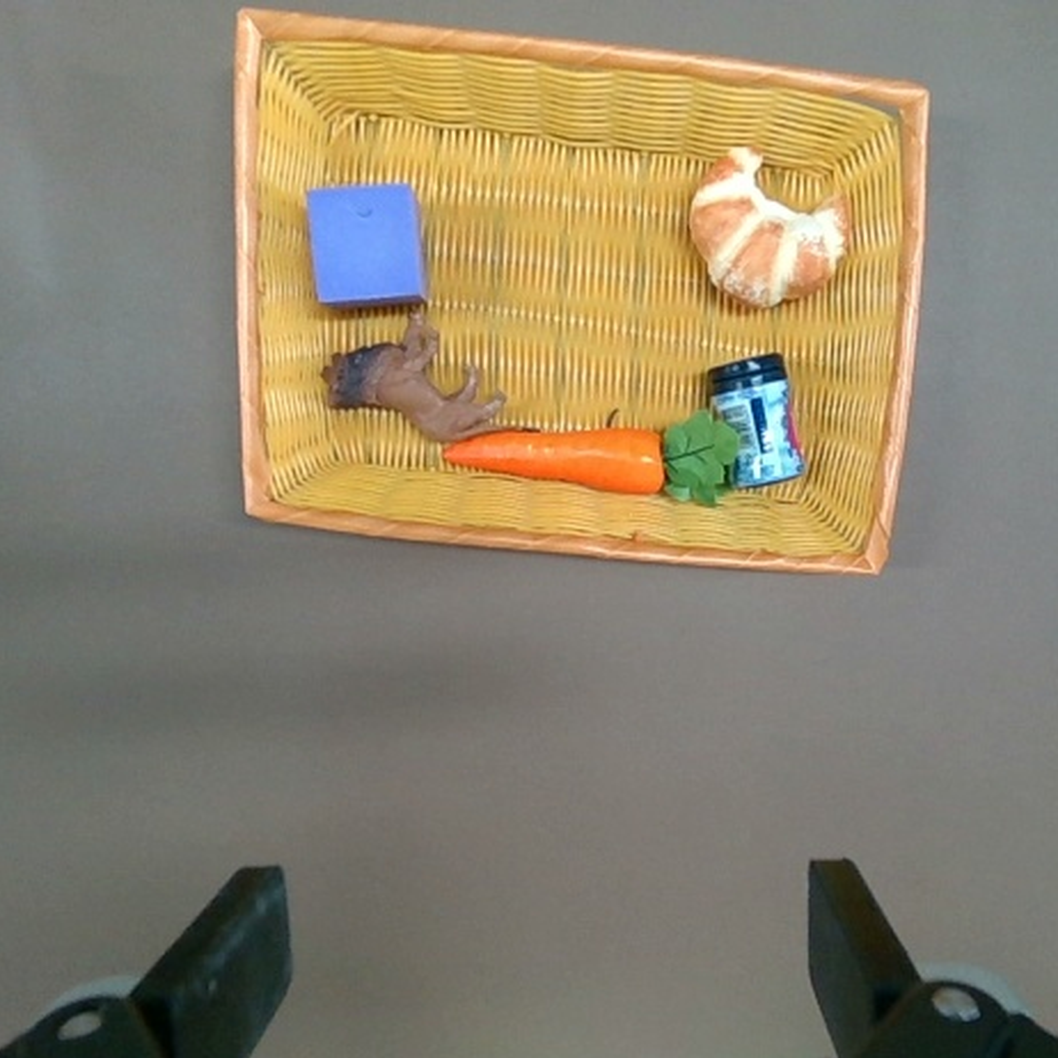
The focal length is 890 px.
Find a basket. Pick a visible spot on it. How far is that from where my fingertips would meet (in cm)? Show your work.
Where the fingertips would meet: pixel (551, 875), depth ≈ 16.4 cm
Basket: pixel (555, 159), depth ≈ 56.1 cm
Forward = object depth − fingertip depth = 56.1 − 16.4 = 39.7 cm
Right of the fingertips ≈ -2.4 cm
Down from the fingertips ≈ -31.0 cm
Straight-line distance = √(forward² + right² + down²) = √(39.7² + (-2.4)² + (-31.0)²) = 50.4 cm
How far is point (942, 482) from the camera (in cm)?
60.3
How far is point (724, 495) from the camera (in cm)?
59.1
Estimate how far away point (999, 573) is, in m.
0.61
